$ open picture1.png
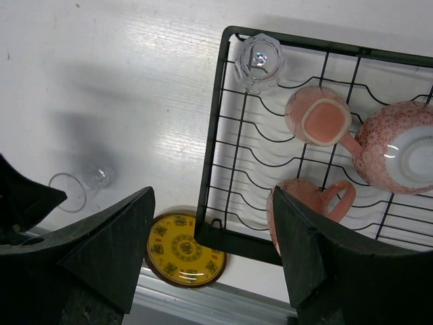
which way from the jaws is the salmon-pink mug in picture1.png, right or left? Right.
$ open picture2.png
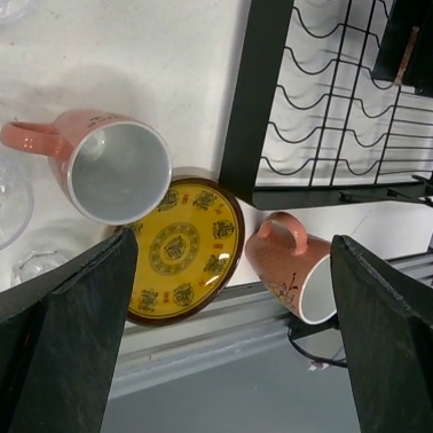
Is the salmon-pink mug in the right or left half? Left.
